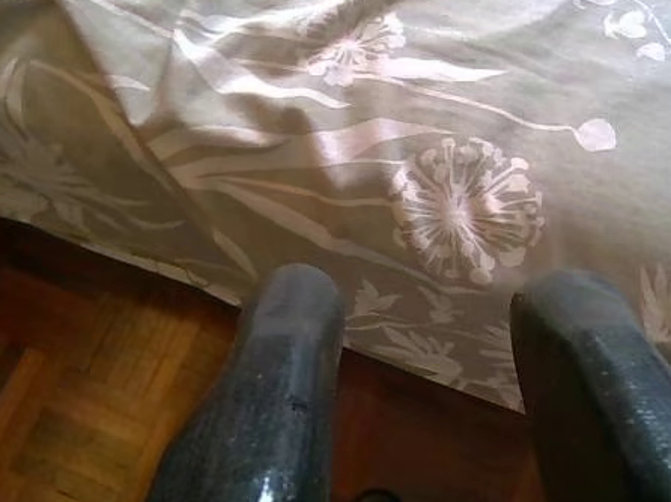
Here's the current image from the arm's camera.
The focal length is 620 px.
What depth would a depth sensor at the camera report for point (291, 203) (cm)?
32.7 centimeters
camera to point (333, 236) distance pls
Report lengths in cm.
33.7 centimeters
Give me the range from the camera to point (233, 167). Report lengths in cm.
32.3 centimeters
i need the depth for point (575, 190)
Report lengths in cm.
30.4 centimeters
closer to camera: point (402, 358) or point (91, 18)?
point (91, 18)
